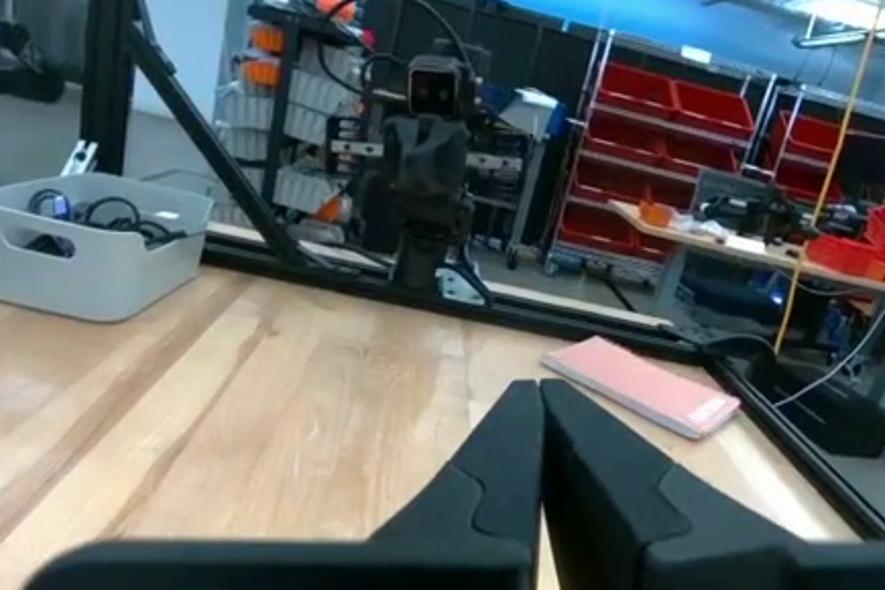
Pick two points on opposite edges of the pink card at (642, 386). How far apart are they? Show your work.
Real size: about 17.2 cm
Opposite edges: (563, 350), (723, 423)
Apparent size = sqrt((723 - 563)^2 + (423 - 350)^2) = 176 px
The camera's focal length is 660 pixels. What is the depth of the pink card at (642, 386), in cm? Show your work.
Distance = focal length * real size / apparent size = 660 * 17.2 / 176 = 64.5 cm
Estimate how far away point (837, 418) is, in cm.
279.0
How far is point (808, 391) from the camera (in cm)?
298.3
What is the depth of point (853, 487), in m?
0.530
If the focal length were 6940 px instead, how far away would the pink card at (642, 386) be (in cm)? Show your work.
Distance = focal length * real size / apparent size = 6940 * 17.2 / 176 = 678.2 cm
